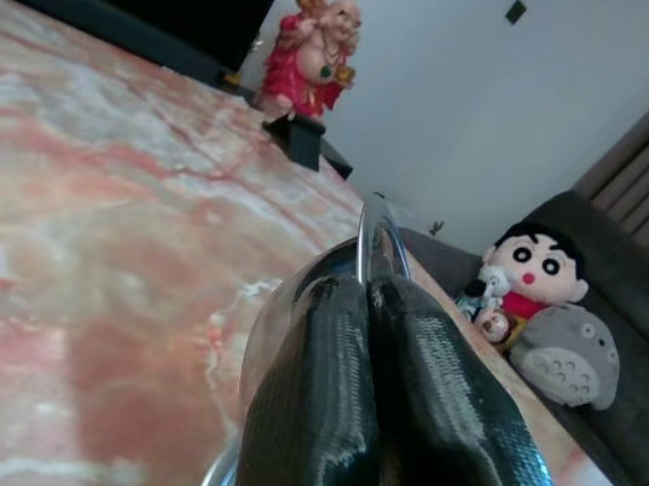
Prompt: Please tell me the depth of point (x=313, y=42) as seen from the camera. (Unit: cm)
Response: The depth is 141.6 centimetres.

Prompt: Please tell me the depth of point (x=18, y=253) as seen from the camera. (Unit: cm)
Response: The depth is 28.5 centimetres.

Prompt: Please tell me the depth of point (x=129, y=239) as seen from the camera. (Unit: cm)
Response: The depth is 35.7 centimetres.

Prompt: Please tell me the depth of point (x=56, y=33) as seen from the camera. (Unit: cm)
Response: The depth is 62.6 centimetres.

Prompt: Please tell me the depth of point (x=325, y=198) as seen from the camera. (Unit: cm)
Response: The depth is 69.9 centimetres.

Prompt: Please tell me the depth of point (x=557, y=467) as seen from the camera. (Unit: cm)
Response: The depth is 45.5 centimetres.

